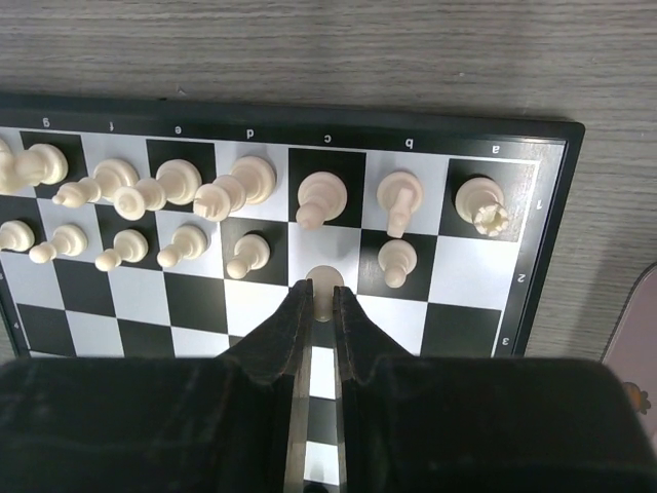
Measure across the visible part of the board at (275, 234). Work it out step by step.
True span ≈ 24.2 cm
Edges: (29, 225), (552, 246)
Span in the image = √((552 - 29)² + (246 - 225)²) = 523 px
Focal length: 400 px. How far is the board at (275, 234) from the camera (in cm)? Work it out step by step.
Distance = focal length · true span / span in the image = 400 · 24.2 / 523 = 18.5 cm
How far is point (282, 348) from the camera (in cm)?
8.5
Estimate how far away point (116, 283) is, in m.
0.20
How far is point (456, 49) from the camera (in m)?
0.15
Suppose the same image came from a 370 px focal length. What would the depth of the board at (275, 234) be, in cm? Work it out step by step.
Distance = focal length · true span / span in the image = 370 · 24.2 / 523 = 17.1 cm
